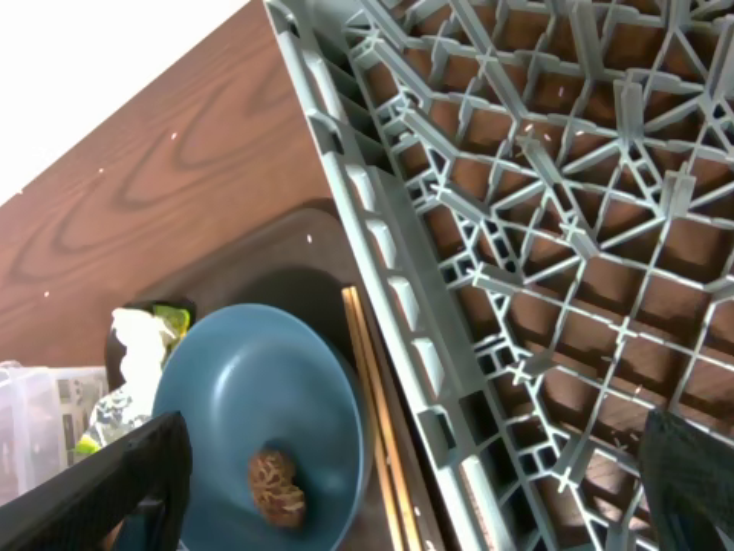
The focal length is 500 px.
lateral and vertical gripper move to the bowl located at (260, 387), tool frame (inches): left: 5 / down: 7
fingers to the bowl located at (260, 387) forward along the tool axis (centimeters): 26
